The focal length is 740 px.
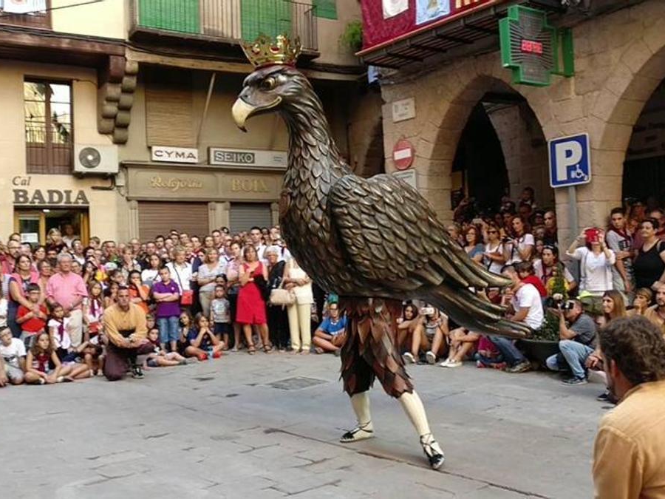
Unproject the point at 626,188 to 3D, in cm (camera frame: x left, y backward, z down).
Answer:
(-583, -1440, -120)

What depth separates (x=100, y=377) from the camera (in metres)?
10.4

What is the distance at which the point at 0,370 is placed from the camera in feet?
31.8

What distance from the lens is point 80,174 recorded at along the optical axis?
1647 cm

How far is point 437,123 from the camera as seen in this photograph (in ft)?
44.9

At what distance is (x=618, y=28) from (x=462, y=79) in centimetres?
320

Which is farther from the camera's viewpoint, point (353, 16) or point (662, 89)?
point (353, 16)

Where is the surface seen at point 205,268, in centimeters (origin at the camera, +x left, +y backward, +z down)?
(211, -1237, 32)

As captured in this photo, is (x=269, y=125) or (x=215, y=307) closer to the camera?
(x=215, y=307)

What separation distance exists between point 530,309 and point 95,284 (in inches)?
253

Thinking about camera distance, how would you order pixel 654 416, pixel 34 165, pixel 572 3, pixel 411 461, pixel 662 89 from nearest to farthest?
pixel 654 416 < pixel 411 461 < pixel 572 3 < pixel 662 89 < pixel 34 165

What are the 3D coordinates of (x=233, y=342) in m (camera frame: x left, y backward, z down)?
(1.67, -12.59, 1.58)

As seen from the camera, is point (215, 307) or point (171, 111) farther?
point (171, 111)

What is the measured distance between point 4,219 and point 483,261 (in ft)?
33.7

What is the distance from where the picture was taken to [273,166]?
61.7ft

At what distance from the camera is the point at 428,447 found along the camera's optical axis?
523 cm

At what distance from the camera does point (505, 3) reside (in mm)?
11033

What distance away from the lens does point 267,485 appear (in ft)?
16.1

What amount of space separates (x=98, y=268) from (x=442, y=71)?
22.9ft

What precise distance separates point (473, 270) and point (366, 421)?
1.52 m

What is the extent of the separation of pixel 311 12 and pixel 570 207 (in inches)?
377

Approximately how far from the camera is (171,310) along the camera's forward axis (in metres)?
11.5

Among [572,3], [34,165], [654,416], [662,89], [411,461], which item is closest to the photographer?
[654,416]
